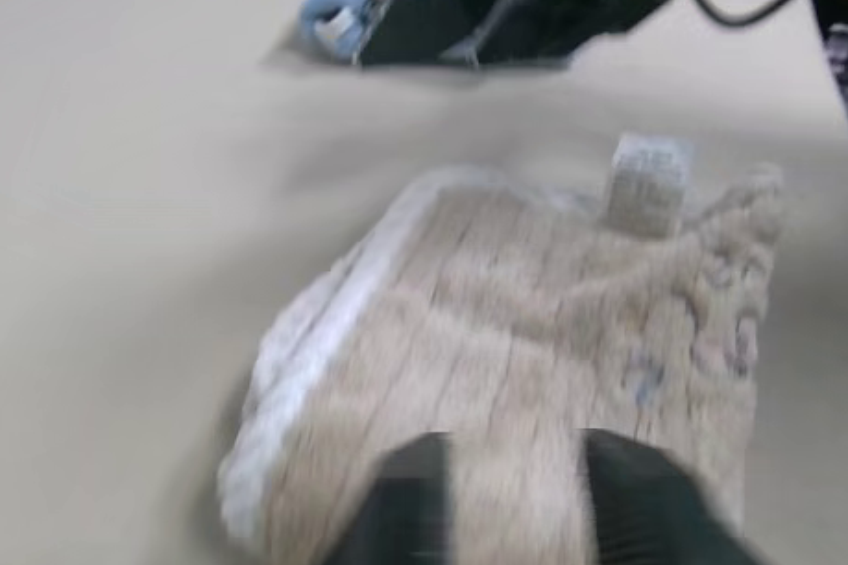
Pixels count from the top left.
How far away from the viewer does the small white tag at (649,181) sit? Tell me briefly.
The distance between the lens and the small white tag at (649,181) is 0.23 metres.
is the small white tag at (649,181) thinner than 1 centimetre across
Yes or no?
no
